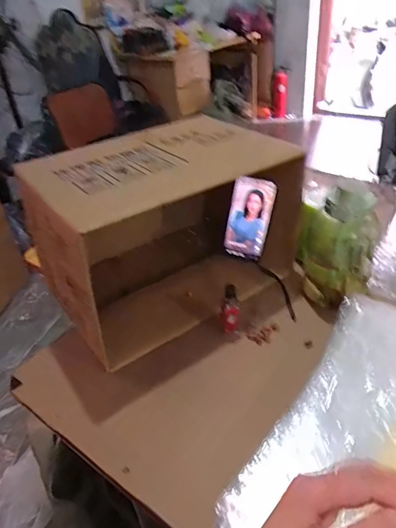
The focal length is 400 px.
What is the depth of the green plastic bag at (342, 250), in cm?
66.7
